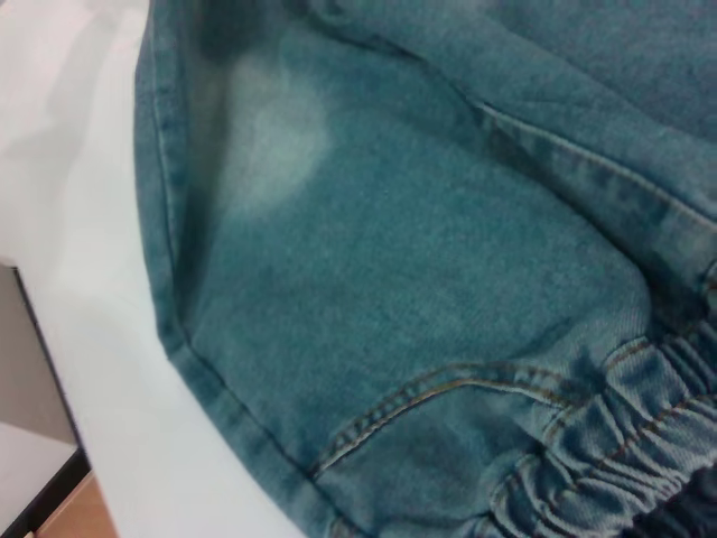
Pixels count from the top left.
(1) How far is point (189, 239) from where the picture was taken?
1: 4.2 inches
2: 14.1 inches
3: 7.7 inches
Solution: 2
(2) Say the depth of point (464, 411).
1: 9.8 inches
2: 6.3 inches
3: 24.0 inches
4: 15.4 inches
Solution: 1
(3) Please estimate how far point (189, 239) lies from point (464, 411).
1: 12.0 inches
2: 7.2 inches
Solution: 2
